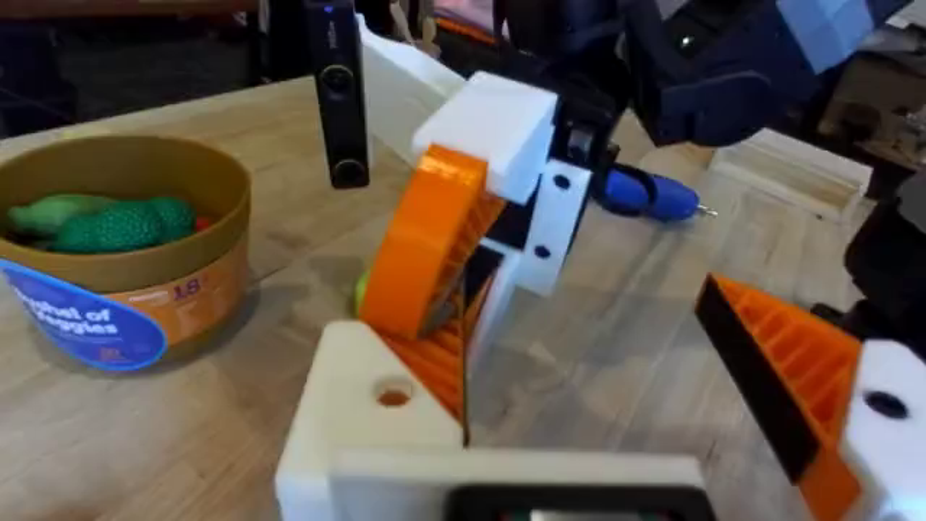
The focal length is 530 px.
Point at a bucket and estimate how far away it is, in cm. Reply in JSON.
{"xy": [133, 308], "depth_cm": 28.7}
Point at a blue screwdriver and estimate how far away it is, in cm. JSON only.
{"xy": [634, 193], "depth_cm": 60.0}
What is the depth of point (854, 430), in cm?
10.1
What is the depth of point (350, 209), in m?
0.519
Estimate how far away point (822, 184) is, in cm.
71.3
